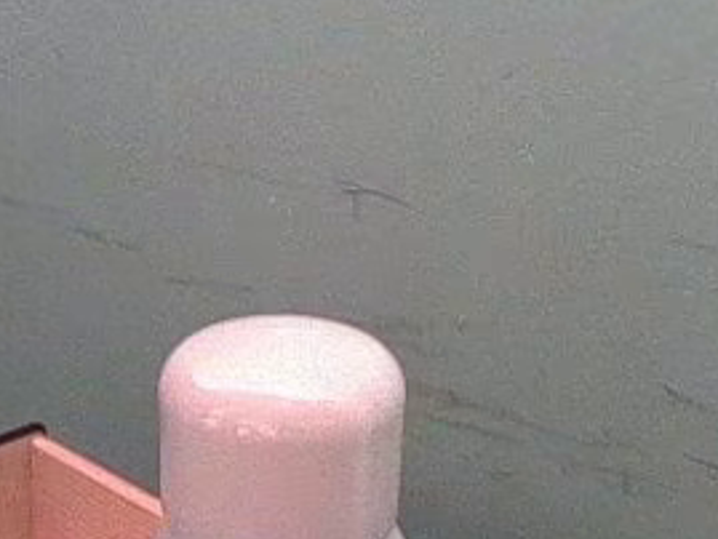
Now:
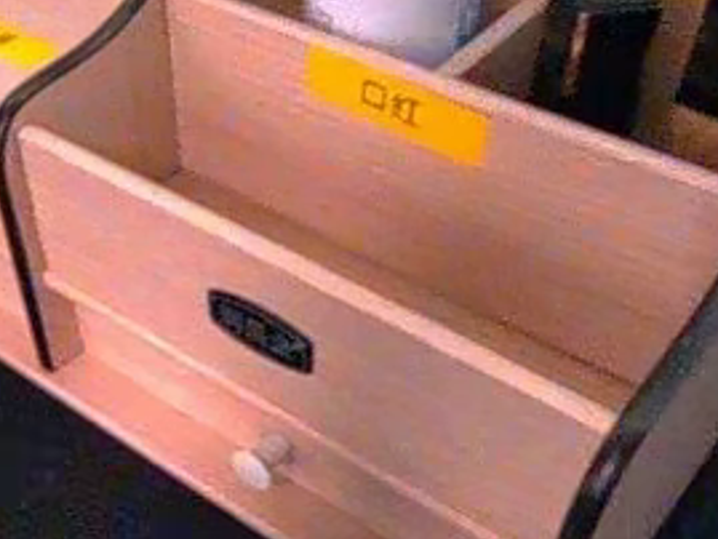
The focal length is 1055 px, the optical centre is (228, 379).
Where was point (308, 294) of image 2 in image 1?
out of view
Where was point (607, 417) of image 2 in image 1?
out of view
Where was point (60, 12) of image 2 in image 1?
out of view
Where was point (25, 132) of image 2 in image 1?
out of view
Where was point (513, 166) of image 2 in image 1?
out of view
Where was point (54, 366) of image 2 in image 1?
out of view
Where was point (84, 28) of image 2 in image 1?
out of view
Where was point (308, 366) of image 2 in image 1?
out of view
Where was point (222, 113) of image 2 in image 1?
out of view
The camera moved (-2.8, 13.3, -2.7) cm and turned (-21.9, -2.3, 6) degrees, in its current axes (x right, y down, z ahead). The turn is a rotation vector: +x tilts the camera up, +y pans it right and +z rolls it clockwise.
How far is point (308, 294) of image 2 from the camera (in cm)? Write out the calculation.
Same point in image 1: out of view, so can't triangulate
Depth ~ 21.9 cm
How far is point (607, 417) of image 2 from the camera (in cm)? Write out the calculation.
Same point in image 1: out of view, so can't triangulate
Depth ~ 18.7 cm
